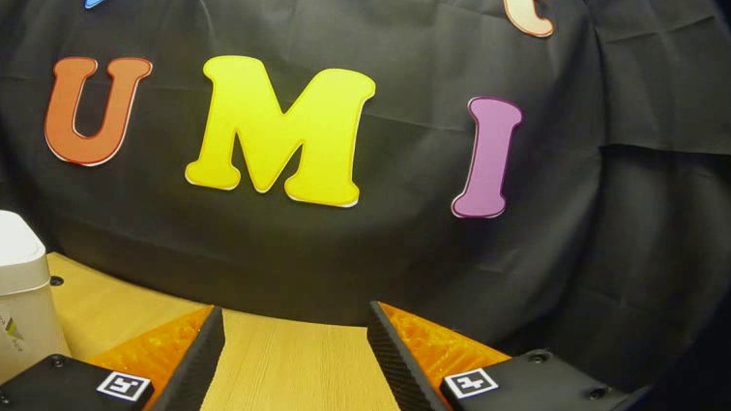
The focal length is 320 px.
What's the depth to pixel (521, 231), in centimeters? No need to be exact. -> 72 centimeters
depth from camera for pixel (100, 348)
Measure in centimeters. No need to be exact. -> 35 centimeters
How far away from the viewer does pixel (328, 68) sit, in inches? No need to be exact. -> 23 inches
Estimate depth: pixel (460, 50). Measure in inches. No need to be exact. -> 26 inches
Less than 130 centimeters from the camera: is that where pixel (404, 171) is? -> yes
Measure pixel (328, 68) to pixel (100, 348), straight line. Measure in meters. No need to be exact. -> 0.79 meters
